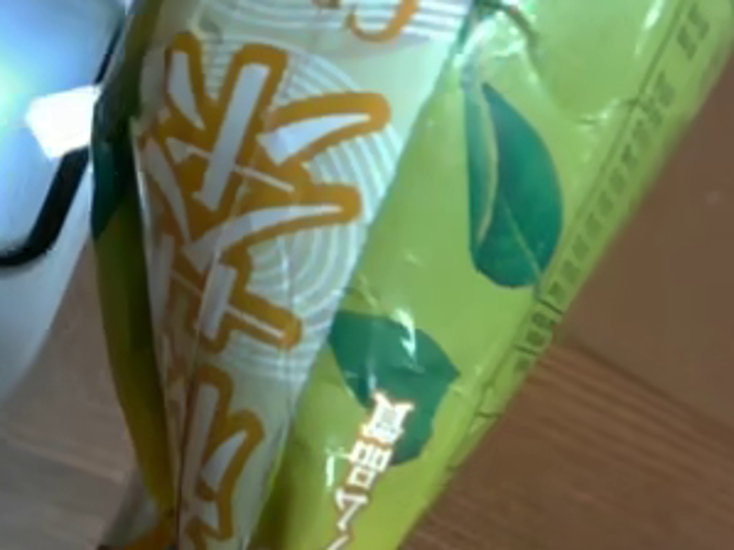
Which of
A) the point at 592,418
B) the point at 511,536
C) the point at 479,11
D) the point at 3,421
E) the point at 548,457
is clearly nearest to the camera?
the point at 479,11

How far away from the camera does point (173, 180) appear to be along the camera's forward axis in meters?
0.068

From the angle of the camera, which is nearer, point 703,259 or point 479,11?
point 479,11

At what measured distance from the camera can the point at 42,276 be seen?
203 mm

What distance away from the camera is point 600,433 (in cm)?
43.9

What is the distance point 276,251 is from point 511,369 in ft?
0.073

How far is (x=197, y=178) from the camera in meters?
0.067

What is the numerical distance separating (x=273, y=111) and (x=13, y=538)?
0.210m

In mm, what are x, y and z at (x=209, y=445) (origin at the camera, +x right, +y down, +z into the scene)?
(-13, 14, 65)

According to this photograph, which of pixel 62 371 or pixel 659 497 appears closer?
pixel 62 371

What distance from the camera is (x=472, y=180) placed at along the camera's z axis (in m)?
0.064

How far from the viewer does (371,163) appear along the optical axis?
0.063m

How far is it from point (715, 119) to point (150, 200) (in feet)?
1.037

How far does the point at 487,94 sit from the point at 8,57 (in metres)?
0.171

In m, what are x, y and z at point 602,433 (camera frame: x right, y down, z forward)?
(0.121, 0.084, 0.441)

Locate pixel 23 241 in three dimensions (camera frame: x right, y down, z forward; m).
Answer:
(-0.088, -0.009, 0.194)

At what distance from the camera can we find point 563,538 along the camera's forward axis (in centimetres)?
39.1

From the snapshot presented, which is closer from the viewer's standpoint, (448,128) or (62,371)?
(448,128)

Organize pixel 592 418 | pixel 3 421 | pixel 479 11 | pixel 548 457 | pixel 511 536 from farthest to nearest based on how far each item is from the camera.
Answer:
pixel 592 418 > pixel 548 457 > pixel 511 536 > pixel 3 421 > pixel 479 11

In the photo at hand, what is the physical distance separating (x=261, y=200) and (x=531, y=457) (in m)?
0.355

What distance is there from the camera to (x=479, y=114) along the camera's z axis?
0.063m

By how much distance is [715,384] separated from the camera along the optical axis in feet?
1.620
